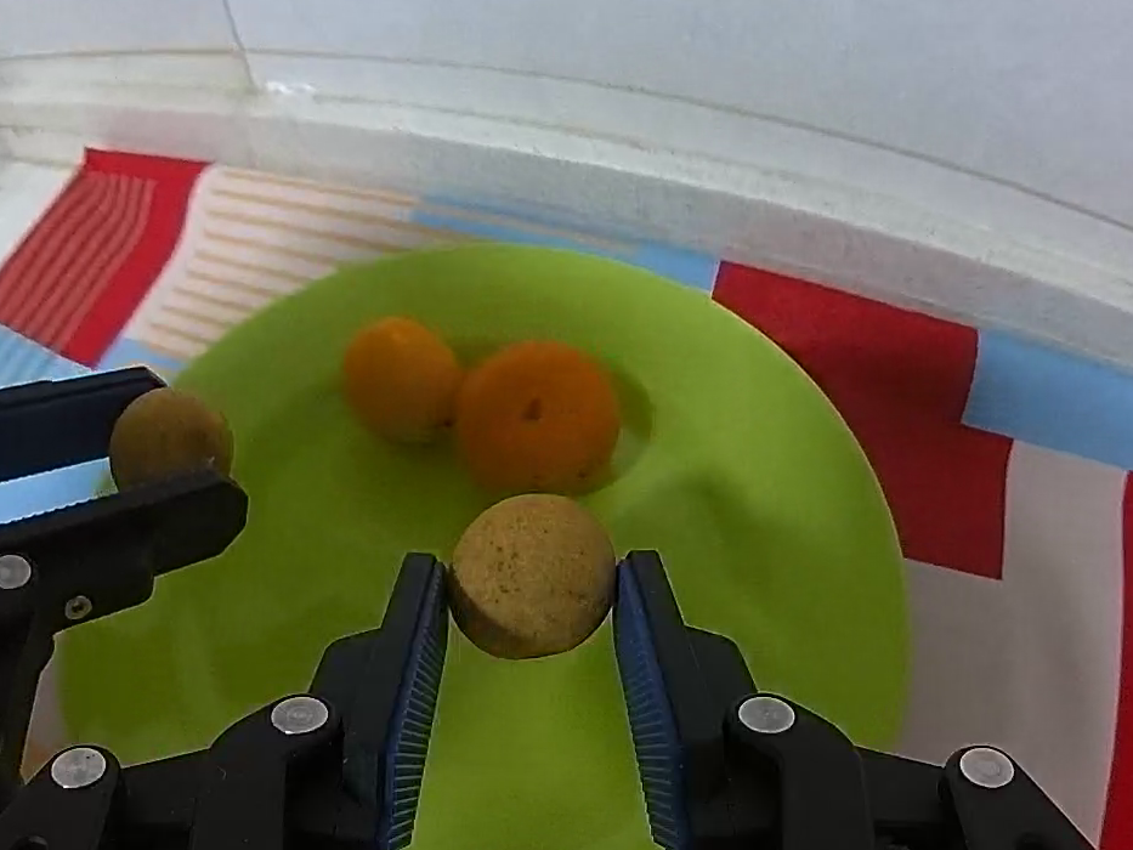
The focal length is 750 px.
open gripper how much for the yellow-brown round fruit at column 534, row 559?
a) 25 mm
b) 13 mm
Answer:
a
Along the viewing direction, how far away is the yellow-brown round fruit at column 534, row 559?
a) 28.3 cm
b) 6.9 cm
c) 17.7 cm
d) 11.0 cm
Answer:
d
